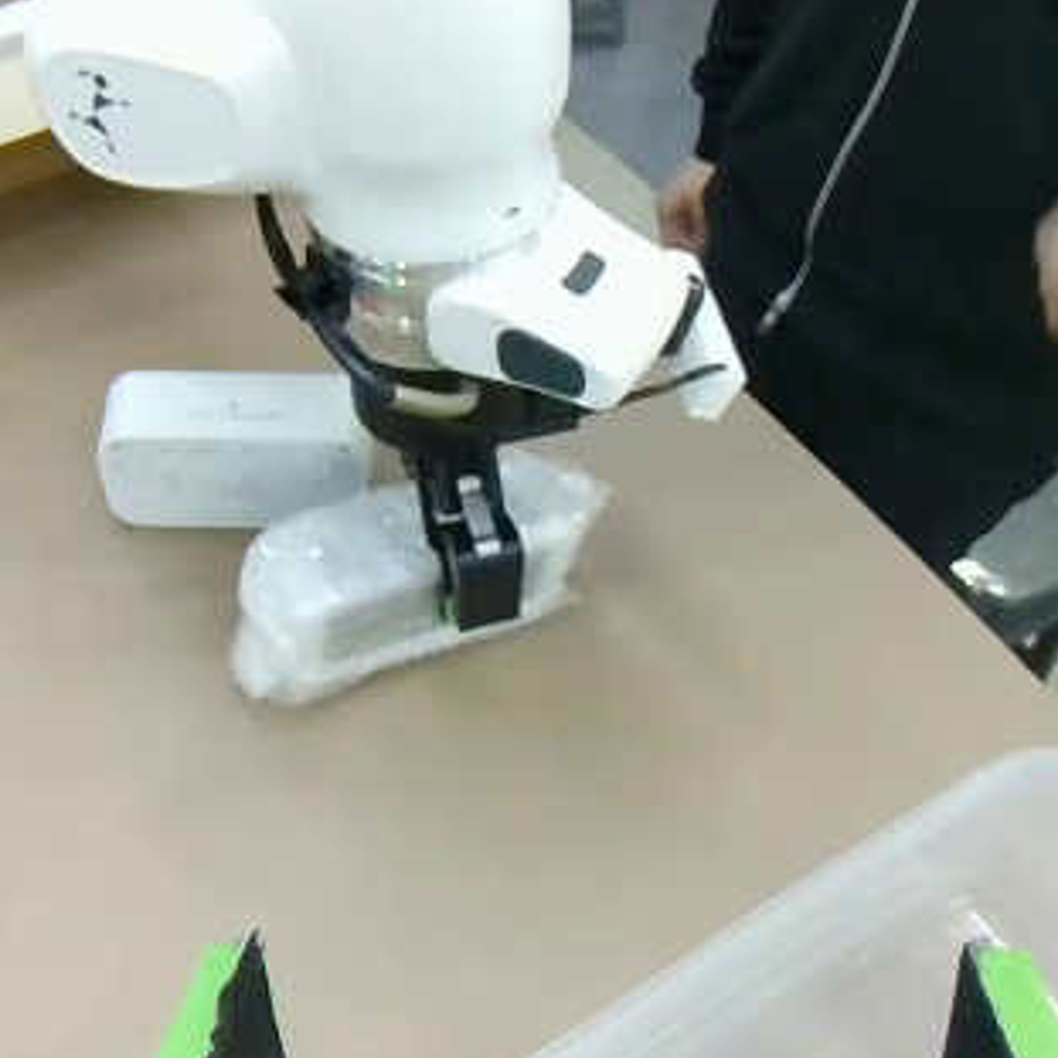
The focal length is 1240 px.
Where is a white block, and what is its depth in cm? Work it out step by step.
Location: (205, 450)
Edge pixels: (100, 448), (368, 454)
Span in pixels = sqrt((368 - 100)**2 + (454 - 448)**2) = 268 px
Physical span ~ 13.3 cm
Depth = focal length * physical span / span in pixels = 1240 * 13.3 / 268 = 61.5 cm
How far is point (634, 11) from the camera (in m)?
2.92
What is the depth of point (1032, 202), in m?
0.68
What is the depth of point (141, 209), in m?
0.79
